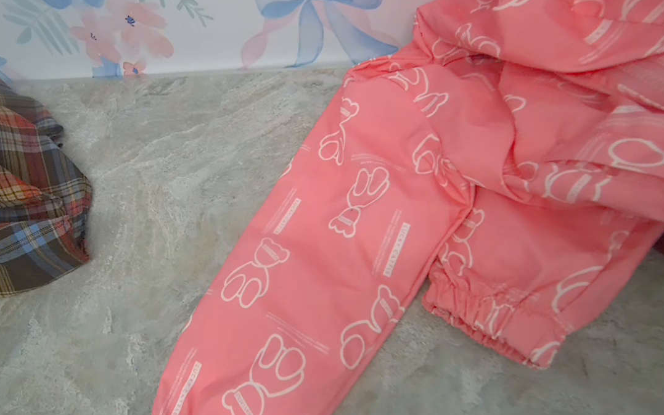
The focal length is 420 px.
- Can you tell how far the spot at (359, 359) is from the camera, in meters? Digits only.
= 0.300
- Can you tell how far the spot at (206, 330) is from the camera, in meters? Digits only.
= 0.300
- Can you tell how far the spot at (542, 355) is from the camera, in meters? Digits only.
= 0.289
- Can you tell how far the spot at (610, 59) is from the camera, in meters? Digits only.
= 0.319
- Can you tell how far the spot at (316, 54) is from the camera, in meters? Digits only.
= 0.533
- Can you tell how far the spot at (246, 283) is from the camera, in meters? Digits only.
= 0.322
